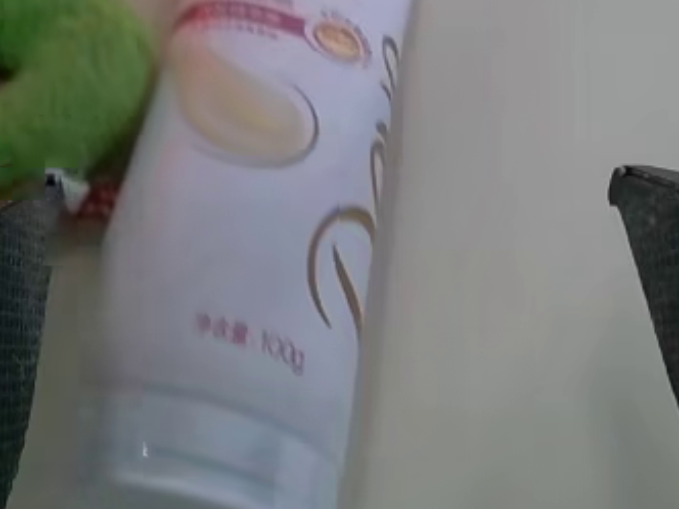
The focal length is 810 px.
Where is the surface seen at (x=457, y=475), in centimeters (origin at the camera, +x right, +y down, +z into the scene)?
(2.0, 3.7, 14.5)

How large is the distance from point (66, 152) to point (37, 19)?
0.027 meters

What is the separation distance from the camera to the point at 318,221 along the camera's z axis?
0.458 ft

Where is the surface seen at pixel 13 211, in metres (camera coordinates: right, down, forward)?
(-0.035, -0.004, 0.083)

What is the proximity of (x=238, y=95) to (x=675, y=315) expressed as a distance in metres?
0.084

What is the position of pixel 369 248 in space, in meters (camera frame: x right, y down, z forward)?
(0.005, -0.001, 0.149)

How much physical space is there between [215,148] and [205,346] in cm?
3.7

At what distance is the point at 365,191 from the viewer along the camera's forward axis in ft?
0.502

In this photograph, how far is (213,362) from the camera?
118mm

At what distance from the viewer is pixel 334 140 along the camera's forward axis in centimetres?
15.1

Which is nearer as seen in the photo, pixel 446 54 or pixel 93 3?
pixel 93 3

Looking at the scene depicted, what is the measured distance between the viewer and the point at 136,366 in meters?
0.116

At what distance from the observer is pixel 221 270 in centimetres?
12.6

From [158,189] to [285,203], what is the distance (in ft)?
0.071

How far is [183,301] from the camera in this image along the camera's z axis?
12.1 centimetres

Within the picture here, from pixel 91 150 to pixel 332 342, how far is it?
5.2cm

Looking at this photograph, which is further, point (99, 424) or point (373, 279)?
point (373, 279)

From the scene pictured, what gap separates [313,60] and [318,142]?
0.022 m

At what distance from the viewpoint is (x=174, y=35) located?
15.7cm

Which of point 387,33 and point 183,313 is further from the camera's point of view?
point 387,33

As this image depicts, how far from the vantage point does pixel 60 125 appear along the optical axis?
0.130 metres
